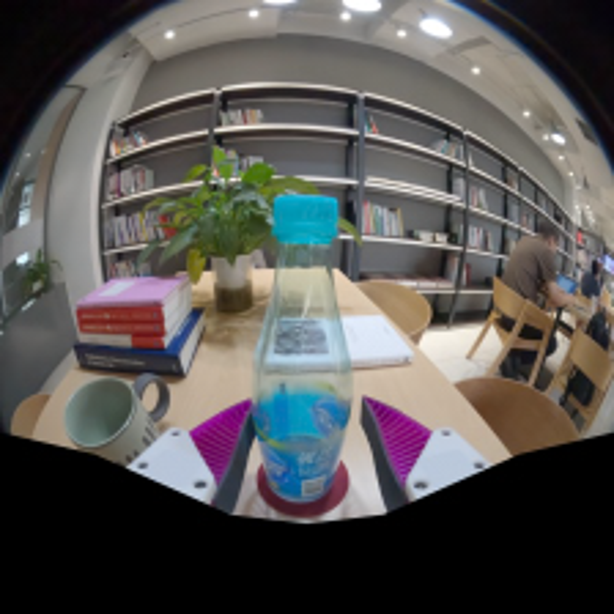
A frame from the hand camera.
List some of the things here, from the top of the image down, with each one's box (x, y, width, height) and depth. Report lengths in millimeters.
1. green potted plant: [137, 148, 181, 164], 372 mm
2. clear plastic bottle: [252, 195, 102, 309], 111 mm
3. pink book: [77, 274, 112, 36], 314 mm
4. wooden chair: [356, 280, 77, 65], 790 mm
5. red book: [77, 282, 115, 41], 284 mm
6. blue book: [74, 310, 132, 66], 295 mm
7. white notebook: [343, 315, 71, 52], 408 mm
8. red book: [79, 321, 88, 16], 281 mm
9. dark red coaster: [258, 460, 90, 58], 166 mm

